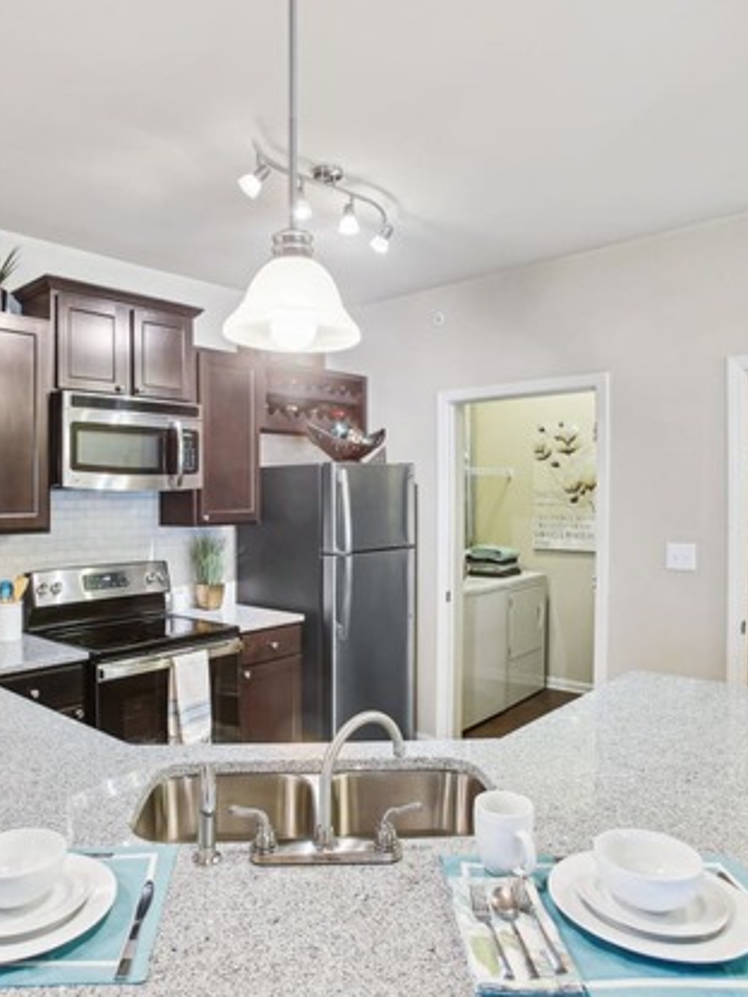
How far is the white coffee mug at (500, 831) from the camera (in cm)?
101.9
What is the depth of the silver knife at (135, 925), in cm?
90.6
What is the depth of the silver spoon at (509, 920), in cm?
95.4
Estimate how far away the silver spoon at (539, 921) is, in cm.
95.7
